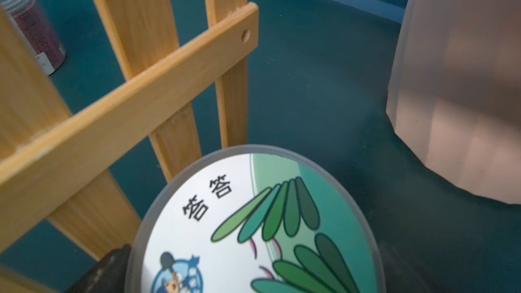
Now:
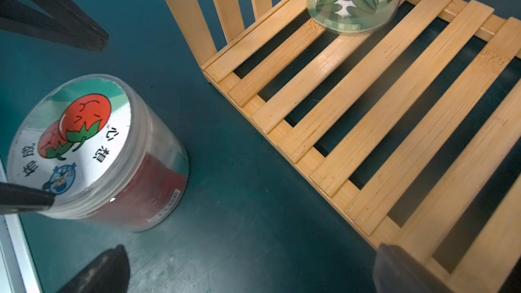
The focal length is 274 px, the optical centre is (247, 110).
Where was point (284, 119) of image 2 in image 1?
out of view
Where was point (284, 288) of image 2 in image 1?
out of view
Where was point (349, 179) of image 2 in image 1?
out of view
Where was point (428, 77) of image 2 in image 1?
out of view
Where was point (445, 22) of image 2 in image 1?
out of view
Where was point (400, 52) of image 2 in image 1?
out of view
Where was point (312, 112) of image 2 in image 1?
out of view
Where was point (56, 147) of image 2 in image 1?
moved
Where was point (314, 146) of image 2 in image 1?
out of view
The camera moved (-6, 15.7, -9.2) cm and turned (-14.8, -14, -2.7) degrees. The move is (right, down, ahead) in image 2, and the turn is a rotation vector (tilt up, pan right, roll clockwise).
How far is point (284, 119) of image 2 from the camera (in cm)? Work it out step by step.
In image 1: out of view, so can't triangulate
Estimated depth ≈ 22.9 cm
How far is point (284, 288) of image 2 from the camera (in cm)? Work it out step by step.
In image 1: out of view, so can't triangulate
Estimated depth ≈ 18.4 cm
